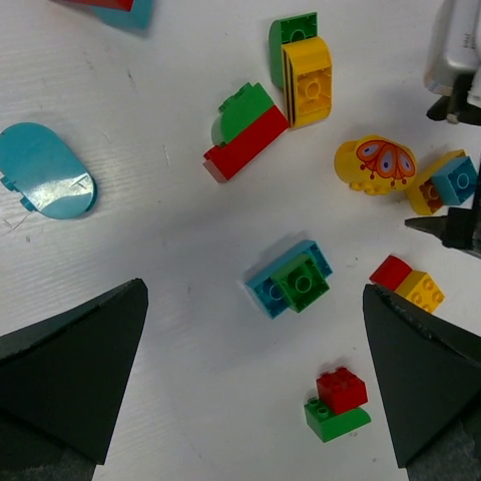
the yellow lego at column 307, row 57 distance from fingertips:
20.0 centimetres
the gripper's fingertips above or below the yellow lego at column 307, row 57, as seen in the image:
below
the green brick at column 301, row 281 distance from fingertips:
15.4 centimetres
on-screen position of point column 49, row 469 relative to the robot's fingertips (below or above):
below
